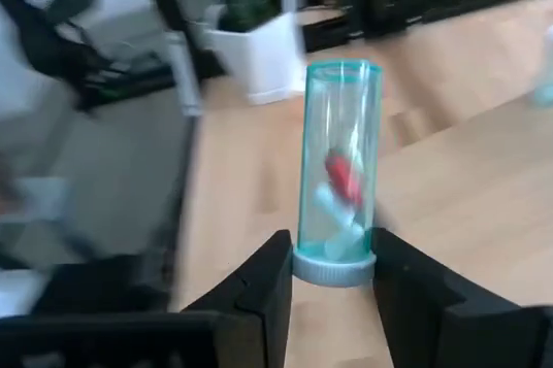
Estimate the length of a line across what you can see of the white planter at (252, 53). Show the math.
Real span ~ 13.6 cm
Opposite edges: (218, 57), (300, 48)
Apparent span = sqrt((300 - 218)**2 + (57 - 48)**2) = 82 px
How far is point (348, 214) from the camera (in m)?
0.10
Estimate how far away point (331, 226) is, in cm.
10.2
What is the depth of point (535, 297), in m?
0.19
